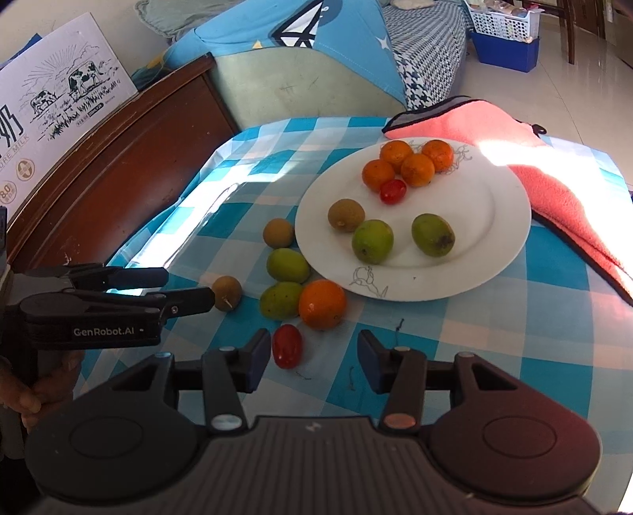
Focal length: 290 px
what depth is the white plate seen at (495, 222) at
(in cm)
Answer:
19.2 centimetres
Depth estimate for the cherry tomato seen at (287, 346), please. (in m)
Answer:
0.184 metres
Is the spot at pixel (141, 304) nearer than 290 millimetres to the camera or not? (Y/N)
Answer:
Y
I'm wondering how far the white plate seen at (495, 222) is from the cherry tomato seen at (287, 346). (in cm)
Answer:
17.7 centimetres
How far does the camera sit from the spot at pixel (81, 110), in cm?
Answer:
28.8 centimetres
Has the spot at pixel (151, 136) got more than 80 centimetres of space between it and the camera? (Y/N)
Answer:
N
